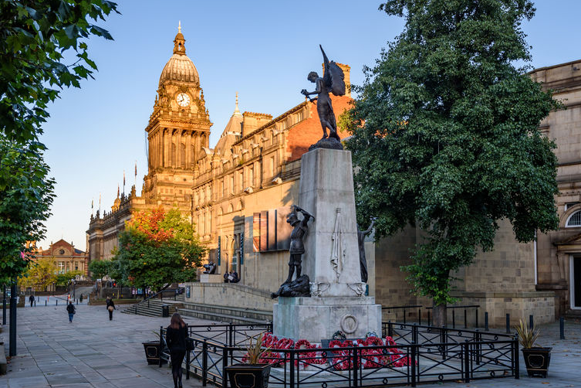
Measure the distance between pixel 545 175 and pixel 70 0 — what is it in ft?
68.1

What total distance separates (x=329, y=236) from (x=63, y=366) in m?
9.18

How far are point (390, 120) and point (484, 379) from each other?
13.0 meters

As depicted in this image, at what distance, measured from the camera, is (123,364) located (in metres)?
18.0

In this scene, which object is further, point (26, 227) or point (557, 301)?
point (557, 301)

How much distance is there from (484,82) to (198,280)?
53606 mm

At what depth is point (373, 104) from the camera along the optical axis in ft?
86.1

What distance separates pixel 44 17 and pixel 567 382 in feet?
43.8

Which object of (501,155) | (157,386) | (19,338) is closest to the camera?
(157,386)

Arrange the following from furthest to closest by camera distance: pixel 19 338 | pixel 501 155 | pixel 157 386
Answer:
pixel 19 338
pixel 501 155
pixel 157 386

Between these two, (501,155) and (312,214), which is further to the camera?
(501,155)

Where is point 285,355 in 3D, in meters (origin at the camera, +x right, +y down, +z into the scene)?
(-0.12, 3.54, 12.87)

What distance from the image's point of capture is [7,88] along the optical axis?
337 inches

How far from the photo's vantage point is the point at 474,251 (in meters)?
25.5

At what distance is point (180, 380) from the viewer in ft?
43.0

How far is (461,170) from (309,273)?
1020cm

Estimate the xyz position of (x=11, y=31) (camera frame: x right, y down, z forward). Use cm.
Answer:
(-363, -211, 771)

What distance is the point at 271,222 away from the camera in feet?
137

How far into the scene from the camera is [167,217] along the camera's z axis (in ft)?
207

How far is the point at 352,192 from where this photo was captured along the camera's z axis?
53.5 ft

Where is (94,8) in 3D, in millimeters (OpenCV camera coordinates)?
(-2561, -2415, 7754)

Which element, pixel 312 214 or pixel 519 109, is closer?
pixel 312 214

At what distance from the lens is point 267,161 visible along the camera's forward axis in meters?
47.1
